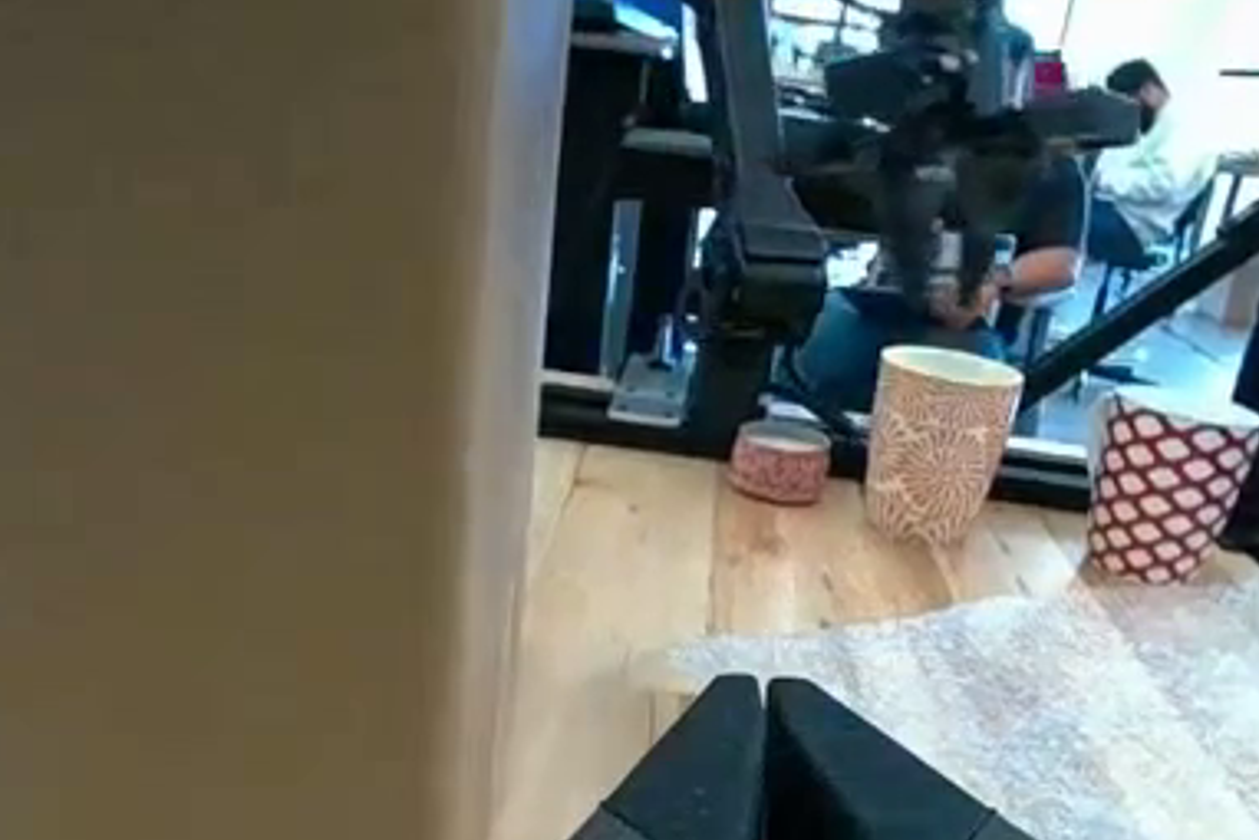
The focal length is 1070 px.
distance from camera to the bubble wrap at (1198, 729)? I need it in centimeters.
47.5
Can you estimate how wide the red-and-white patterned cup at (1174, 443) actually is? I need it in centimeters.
7.8
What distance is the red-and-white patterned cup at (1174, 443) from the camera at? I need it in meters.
0.592
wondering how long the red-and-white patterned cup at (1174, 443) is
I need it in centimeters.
11.0
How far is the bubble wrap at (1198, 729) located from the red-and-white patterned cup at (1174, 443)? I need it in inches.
7.4
